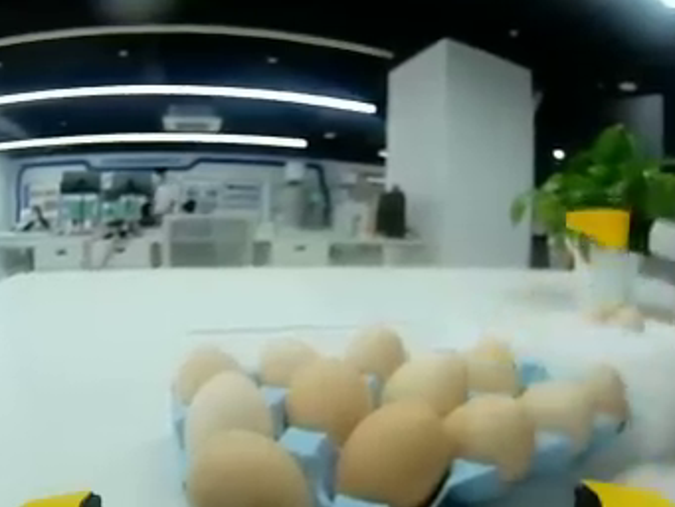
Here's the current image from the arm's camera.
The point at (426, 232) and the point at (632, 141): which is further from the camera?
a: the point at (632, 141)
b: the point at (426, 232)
b
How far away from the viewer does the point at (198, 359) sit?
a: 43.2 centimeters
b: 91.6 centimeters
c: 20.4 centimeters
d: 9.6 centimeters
c
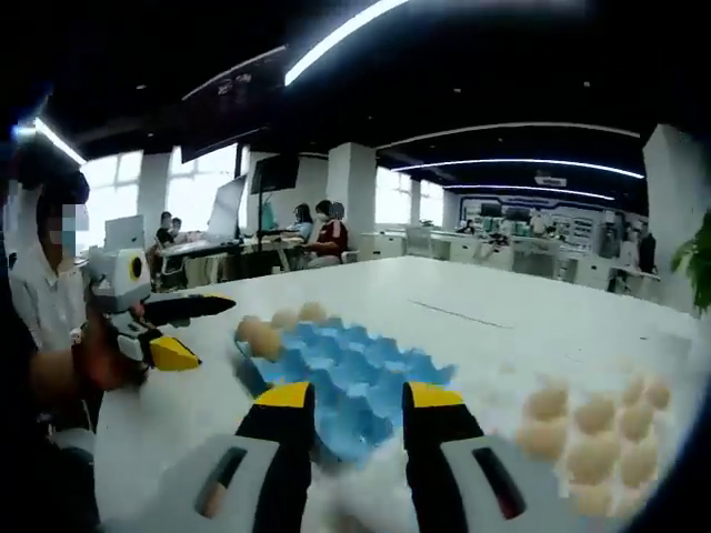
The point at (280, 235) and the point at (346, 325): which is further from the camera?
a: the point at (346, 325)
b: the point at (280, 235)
b
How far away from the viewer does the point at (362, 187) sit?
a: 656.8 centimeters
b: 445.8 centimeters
b
